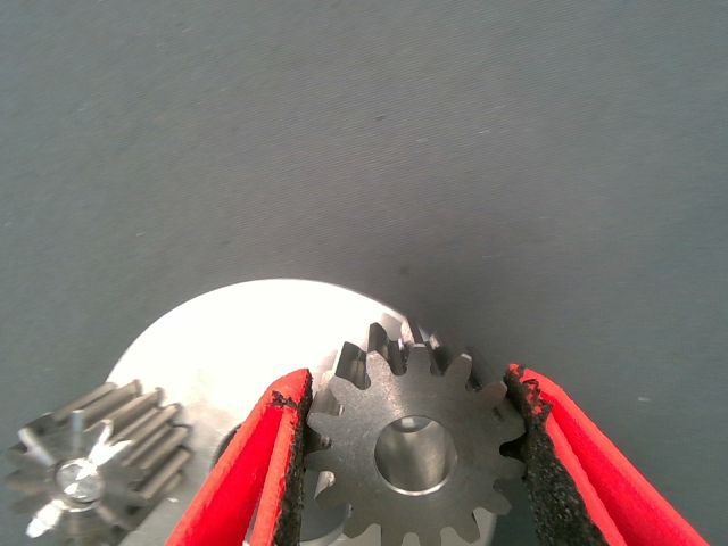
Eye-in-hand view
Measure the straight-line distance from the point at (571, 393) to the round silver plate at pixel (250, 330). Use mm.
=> 109 mm
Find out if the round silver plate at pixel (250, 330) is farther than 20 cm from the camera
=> no
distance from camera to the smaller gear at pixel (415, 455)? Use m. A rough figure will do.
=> 0.09 m
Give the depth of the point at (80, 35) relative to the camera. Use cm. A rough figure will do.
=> 14 cm
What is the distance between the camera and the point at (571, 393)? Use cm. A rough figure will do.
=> 15 cm
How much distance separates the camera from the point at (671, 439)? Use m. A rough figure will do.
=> 0.15 m
